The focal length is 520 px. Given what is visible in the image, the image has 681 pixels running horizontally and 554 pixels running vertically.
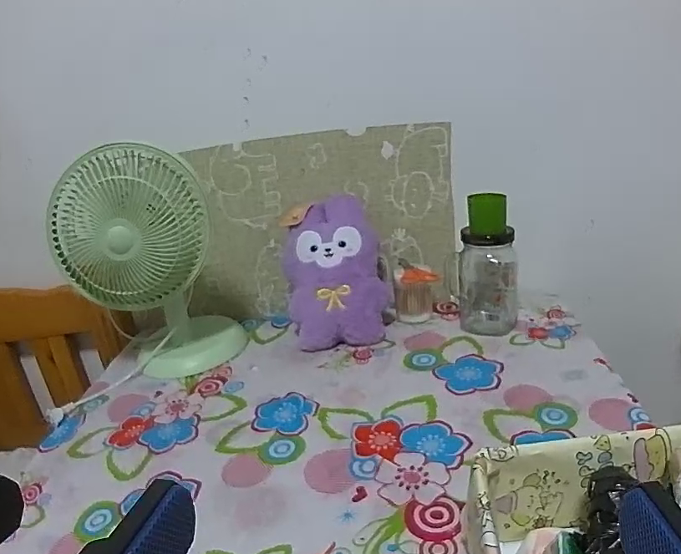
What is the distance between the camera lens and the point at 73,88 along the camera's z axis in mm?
753

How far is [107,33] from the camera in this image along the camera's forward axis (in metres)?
0.721

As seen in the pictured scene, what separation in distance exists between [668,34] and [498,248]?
0.491 metres

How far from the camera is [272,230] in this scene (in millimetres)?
816

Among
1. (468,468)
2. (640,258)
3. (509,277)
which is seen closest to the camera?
(468,468)

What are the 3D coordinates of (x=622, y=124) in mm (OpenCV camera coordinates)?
(441, -258, 712)

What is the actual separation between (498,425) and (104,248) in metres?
0.494

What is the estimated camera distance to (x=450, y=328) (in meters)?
0.722

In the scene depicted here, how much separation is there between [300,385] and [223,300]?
0.953 feet

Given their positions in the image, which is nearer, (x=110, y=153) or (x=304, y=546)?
(x=304, y=546)

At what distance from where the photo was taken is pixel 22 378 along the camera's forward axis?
0.918 meters

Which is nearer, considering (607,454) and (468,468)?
(607,454)

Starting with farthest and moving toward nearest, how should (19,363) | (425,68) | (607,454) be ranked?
(19,363) > (425,68) > (607,454)

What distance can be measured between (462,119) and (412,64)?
0.113 meters

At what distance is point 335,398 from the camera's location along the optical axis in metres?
0.587

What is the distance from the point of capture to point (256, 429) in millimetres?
544

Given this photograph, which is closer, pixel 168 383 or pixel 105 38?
pixel 168 383

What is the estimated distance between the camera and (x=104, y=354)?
85.2 cm

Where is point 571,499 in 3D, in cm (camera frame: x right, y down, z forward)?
(16.0, 15.4, 31.0)

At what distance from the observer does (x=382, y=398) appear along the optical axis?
572mm

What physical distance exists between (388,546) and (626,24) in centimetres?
80.3

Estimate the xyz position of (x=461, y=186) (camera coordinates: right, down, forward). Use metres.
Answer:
(0.183, -0.142, 0.772)

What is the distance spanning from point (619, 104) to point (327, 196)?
0.490 meters
